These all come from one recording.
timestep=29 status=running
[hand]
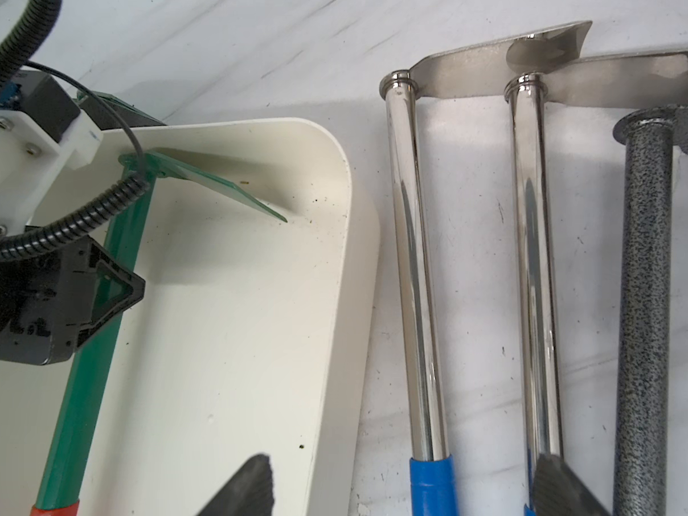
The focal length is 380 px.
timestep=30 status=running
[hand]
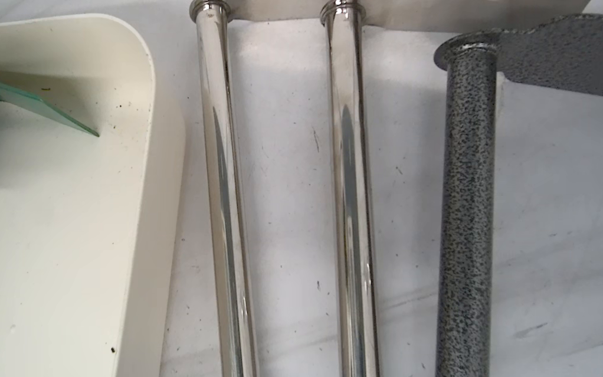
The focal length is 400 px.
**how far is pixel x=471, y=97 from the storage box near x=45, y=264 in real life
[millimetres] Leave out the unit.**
288

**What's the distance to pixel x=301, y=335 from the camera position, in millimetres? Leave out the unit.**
243

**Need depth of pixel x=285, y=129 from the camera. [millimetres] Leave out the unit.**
273

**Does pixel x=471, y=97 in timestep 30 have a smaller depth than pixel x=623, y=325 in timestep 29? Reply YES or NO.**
NO

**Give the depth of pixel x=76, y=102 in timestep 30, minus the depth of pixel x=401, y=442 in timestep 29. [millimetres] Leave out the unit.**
45

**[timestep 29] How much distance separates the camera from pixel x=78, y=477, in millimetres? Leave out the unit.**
291

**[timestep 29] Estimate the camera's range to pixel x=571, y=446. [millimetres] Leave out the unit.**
202

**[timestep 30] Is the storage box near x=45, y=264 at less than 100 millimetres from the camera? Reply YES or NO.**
NO

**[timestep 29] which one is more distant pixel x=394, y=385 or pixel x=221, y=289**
pixel x=221, y=289

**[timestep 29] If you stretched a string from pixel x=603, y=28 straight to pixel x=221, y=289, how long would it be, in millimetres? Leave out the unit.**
342

